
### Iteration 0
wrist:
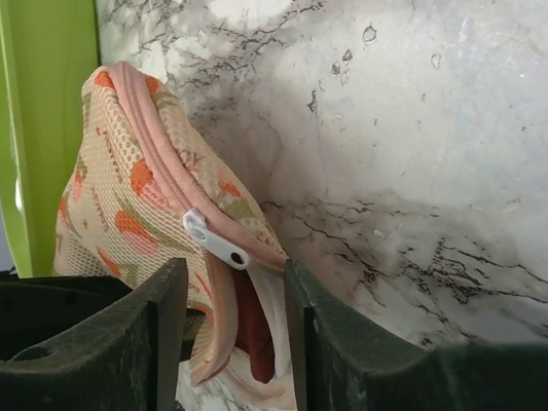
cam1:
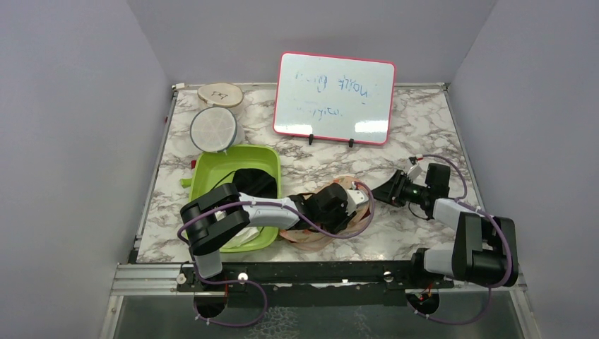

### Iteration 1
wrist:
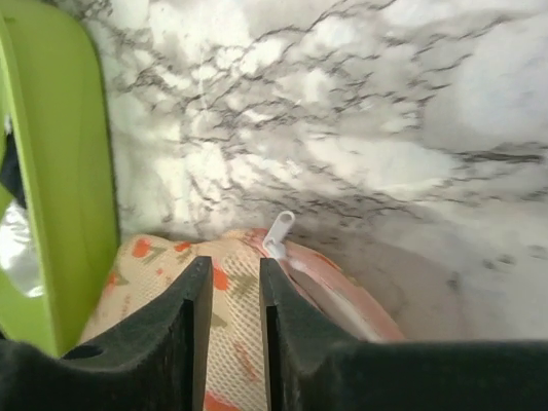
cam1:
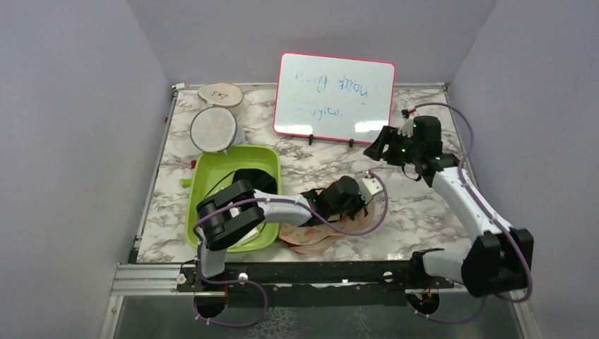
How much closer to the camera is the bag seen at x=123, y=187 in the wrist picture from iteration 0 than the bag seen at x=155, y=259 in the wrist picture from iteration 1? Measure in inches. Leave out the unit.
4.4
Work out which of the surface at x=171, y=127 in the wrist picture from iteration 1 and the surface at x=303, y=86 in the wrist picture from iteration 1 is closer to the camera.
surface at x=303, y=86 in the wrist picture from iteration 1
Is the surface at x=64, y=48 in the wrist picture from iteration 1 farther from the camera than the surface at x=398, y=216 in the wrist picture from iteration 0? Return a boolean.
True
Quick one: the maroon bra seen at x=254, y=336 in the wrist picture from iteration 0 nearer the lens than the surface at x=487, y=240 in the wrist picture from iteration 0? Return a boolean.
False
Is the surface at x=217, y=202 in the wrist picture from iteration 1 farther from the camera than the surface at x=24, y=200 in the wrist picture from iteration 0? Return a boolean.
False
